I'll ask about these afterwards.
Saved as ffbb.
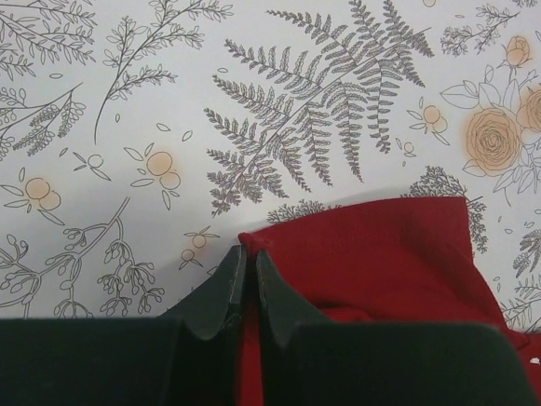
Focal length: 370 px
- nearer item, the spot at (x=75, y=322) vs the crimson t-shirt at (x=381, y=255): the spot at (x=75, y=322)
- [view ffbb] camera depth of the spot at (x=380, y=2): 21cm
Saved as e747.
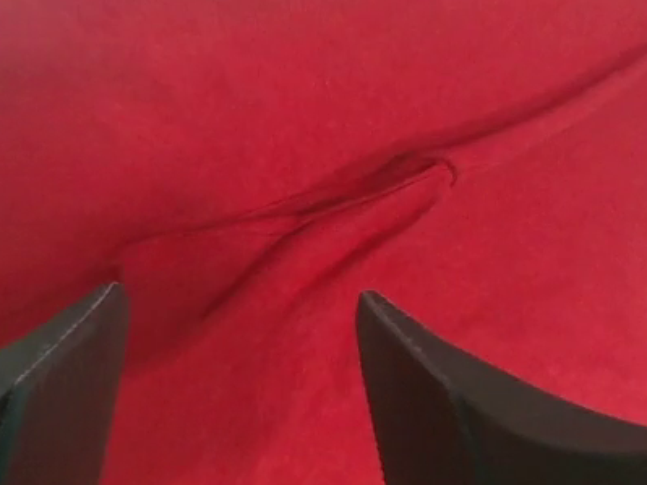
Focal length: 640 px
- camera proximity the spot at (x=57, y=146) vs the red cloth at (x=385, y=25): the spot at (x=57, y=146)
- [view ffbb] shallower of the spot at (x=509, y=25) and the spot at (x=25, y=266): the spot at (x=25, y=266)
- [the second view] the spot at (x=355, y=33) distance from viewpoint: 19cm
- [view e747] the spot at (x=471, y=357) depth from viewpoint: 10cm
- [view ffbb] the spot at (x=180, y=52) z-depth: 18cm
